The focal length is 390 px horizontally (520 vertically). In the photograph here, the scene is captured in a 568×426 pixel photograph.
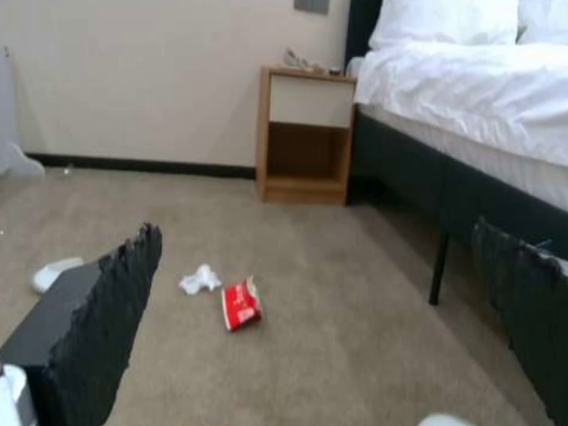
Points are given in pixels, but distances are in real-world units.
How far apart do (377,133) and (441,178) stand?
1.499 feet

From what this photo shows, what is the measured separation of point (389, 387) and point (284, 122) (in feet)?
3.536

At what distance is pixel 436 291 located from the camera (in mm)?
1130

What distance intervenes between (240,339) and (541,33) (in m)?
1.892

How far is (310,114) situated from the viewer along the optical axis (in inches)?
66.96

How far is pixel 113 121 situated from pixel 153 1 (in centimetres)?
45.9

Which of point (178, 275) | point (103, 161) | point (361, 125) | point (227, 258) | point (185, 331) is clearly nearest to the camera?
point (185, 331)

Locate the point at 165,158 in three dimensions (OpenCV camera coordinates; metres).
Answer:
(-0.595, -0.203, 1.946)

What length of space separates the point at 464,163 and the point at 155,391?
2.803 feet

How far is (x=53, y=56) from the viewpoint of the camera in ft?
5.816

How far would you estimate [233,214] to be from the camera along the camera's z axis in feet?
5.212

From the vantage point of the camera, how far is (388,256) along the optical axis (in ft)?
4.553

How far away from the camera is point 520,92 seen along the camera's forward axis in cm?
81.4

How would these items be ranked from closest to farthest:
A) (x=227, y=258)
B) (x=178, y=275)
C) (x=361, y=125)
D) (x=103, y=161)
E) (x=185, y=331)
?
(x=185, y=331) < (x=178, y=275) < (x=227, y=258) < (x=361, y=125) < (x=103, y=161)

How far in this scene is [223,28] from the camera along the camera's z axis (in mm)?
1877

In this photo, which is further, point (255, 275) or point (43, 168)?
point (43, 168)

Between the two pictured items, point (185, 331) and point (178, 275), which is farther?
point (178, 275)

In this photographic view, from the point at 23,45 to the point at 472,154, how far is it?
186.8cm

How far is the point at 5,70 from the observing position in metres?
1.698

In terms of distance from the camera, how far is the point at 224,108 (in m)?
1.950

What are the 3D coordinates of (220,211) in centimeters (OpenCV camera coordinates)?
(-26.7, -0.3, 160.7)

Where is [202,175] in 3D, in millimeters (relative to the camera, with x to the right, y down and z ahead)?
(-418, -144, 1989)

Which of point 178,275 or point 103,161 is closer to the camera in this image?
point 178,275
